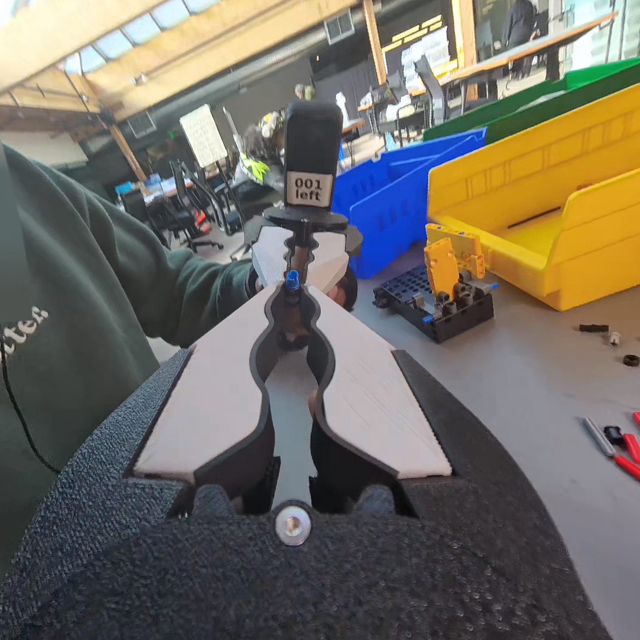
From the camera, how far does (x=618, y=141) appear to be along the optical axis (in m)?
0.41

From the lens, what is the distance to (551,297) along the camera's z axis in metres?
0.28

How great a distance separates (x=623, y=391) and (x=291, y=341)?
244 millimetres

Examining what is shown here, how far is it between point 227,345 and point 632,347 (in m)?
0.27

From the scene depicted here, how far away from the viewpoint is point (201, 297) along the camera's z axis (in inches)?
15.69

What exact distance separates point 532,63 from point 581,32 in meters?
2.17

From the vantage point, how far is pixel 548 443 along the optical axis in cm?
19.9

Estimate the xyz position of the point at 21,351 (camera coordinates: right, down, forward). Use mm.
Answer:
(-205, 21, 203)

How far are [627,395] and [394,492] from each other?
22.2 cm

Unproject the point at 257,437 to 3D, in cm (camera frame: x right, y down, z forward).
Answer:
(-1.4, 2.5, 7.0)

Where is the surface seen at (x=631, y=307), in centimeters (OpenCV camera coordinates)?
(23.1, -1.0, 26.2)

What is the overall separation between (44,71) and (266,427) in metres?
6.39

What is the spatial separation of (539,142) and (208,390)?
483mm

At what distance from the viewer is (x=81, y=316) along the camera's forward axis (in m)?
0.25

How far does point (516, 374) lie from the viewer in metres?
0.24

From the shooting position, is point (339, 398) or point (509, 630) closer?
point (509, 630)

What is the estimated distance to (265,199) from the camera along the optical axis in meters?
2.65

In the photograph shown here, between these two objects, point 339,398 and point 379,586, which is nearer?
point 379,586

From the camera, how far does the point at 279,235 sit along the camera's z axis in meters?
0.23

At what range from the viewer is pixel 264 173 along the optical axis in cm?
217.1

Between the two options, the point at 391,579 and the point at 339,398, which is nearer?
the point at 391,579
